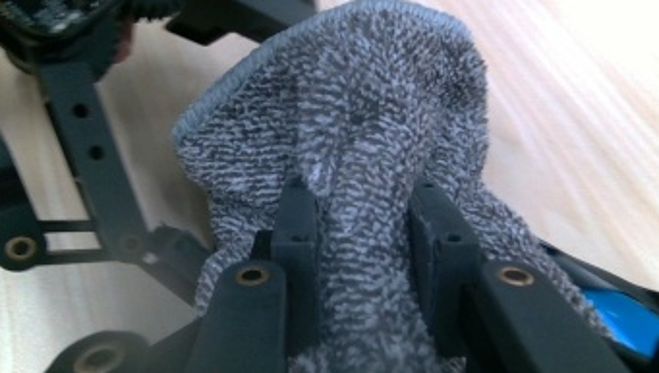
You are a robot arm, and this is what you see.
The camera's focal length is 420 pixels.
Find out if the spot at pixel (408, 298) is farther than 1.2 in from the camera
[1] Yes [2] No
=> [1]
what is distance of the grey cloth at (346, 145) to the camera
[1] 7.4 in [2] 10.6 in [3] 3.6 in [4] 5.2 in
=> [3]
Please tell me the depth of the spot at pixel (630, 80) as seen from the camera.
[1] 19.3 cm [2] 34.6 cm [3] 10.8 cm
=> [1]
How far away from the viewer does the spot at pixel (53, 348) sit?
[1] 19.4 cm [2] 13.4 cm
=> [2]
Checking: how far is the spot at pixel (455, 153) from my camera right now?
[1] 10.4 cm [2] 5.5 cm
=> [1]
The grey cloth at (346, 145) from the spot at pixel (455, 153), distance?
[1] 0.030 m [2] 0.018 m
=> [1]
